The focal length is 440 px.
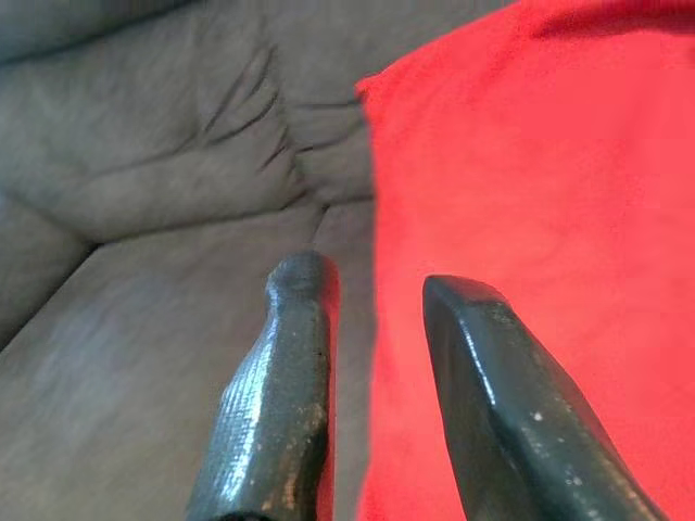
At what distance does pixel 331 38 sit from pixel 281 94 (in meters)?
0.108

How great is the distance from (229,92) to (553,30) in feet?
1.391

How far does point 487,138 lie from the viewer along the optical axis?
1.378ft

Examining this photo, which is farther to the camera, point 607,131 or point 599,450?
point 607,131

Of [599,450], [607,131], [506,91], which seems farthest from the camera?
[506,91]

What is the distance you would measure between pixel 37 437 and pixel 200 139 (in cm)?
43.7

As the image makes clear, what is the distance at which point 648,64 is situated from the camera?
414mm

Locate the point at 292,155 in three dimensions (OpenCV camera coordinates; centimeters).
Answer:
(-8.8, -15.7, 66.6)

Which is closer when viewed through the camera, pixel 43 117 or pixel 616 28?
pixel 616 28

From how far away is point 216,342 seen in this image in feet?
1.641

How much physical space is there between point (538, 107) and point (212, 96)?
1.466 feet

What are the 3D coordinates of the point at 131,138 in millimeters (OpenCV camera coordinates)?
(-339, -189, 681)

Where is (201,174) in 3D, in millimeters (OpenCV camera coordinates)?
(-232, -134, 686)

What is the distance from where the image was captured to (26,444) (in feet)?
1.568

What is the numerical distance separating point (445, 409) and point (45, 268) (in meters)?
0.884

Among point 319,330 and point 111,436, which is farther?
point 111,436

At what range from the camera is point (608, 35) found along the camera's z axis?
0.442 m

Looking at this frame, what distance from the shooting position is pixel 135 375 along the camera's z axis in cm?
49.4

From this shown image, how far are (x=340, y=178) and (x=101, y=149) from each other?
1.284ft

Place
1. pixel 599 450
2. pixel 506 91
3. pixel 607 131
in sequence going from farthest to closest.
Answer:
pixel 506 91, pixel 607 131, pixel 599 450

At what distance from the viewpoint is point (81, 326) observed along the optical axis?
594 millimetres

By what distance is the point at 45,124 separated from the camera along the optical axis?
707 millimetres

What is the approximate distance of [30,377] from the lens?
1.803ft
